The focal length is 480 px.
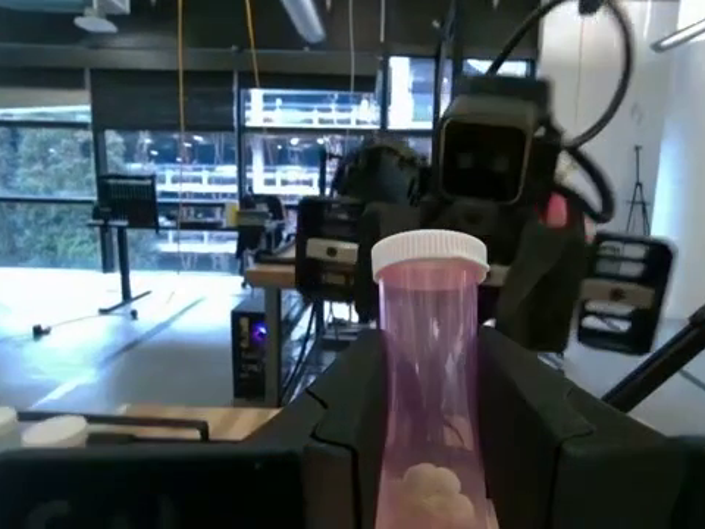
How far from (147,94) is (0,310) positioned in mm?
2141

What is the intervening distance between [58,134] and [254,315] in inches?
124.41

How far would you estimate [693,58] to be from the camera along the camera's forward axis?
3.789 meters

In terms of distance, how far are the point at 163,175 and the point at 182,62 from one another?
0.992 meters

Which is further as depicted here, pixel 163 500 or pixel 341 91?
pixel 341 91

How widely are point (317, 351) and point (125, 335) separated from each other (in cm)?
152.2

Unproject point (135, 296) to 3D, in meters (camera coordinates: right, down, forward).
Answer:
(-1.900, 0.280, 4.272)

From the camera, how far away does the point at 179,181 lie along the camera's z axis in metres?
4.328

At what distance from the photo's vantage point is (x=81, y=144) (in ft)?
14.323

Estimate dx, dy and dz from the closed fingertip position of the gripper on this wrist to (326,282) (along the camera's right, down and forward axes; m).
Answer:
(-0.030, -0.010, 0.149)

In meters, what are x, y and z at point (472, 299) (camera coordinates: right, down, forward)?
(0.025, 0.007, 0.098)

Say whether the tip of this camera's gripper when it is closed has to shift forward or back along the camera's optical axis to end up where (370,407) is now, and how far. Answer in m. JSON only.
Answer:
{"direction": "back", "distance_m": 0.033}

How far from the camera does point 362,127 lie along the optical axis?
420.4cm

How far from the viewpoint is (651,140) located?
4.071 metres

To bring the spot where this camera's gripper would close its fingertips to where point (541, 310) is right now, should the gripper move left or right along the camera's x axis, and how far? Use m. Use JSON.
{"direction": "right", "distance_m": 0.067}

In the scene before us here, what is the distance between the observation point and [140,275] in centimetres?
445.0

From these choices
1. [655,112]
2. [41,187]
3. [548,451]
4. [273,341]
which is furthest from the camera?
[41,187]

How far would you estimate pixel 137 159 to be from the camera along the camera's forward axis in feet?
14.227

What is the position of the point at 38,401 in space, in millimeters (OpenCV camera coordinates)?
(-1603, 705, 2495)

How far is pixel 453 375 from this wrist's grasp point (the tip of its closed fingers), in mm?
17

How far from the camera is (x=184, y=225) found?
14.210ft

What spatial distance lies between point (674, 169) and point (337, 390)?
484.4cm

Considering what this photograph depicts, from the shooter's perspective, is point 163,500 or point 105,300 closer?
point 163,500

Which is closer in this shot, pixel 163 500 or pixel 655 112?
pixel 163 500

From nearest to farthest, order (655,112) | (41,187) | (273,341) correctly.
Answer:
(273,341), (655,112), (41,187)

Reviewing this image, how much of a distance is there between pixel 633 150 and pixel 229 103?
3.628 metres

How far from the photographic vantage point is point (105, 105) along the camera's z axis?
4.294 m
